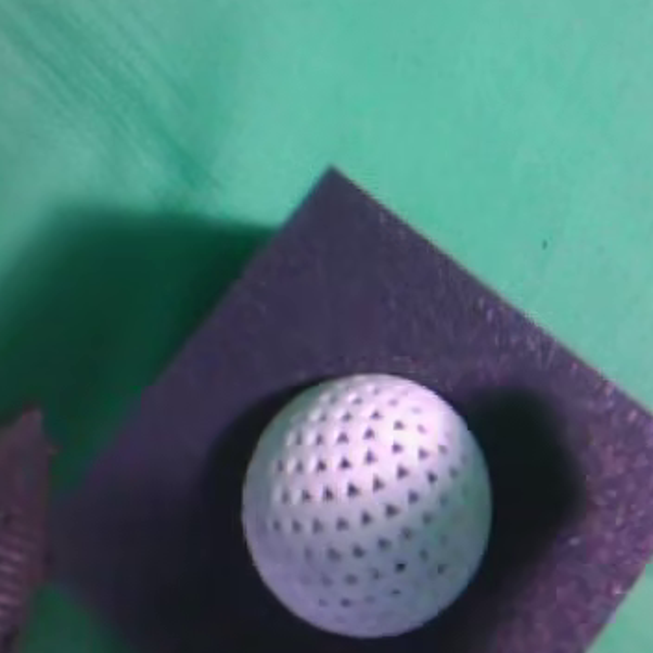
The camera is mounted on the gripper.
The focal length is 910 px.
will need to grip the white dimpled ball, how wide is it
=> 0.040 m.
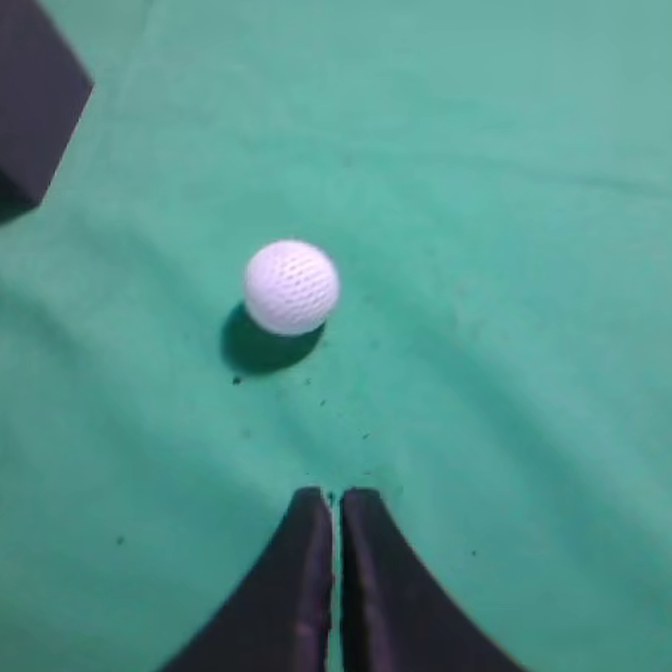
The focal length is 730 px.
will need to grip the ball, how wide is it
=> 0.039 m.
